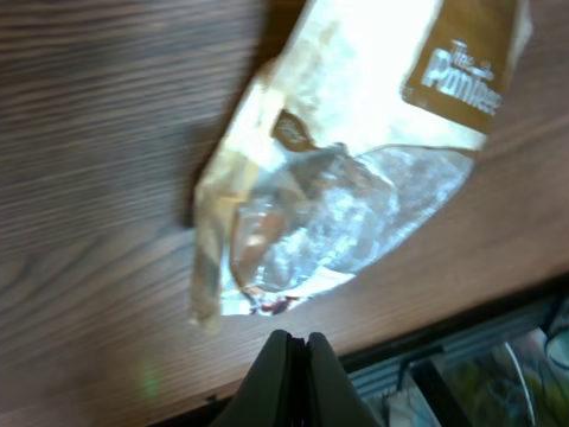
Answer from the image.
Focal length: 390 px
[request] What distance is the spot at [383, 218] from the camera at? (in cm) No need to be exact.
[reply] about 20 cm
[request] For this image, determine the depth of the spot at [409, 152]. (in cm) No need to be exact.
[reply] about 18 cm
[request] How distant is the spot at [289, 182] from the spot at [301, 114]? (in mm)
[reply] about 41 mm
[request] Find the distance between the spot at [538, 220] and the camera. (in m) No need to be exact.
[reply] about 0.32 m
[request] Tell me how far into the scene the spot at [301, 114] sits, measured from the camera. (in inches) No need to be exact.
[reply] about 6 in
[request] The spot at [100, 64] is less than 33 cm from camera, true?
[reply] yes
